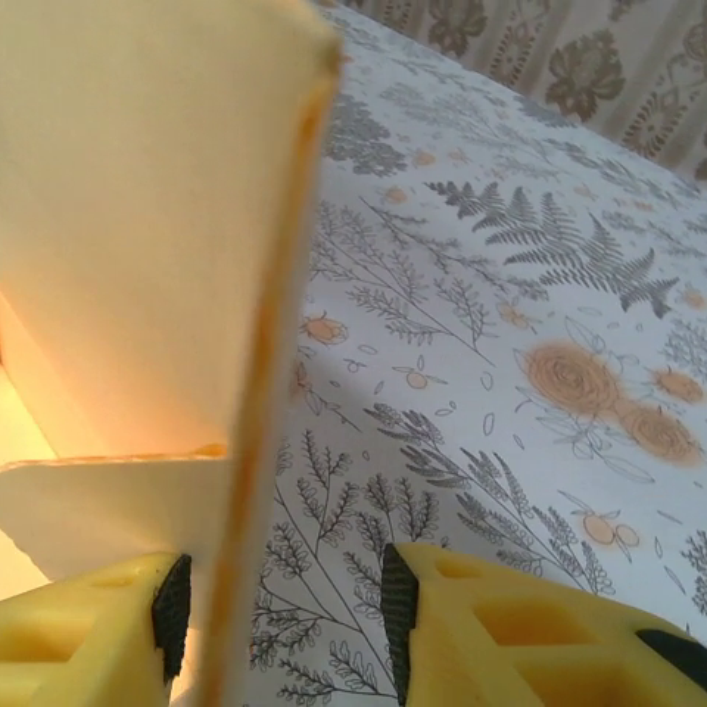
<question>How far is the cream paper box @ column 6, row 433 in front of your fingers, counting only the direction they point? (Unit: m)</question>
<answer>0.103</answer>
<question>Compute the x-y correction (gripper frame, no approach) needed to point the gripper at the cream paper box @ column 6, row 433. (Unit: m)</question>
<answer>0.097 to the left / 0.040 down</answer>
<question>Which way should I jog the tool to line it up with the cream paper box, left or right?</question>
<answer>left</answer>
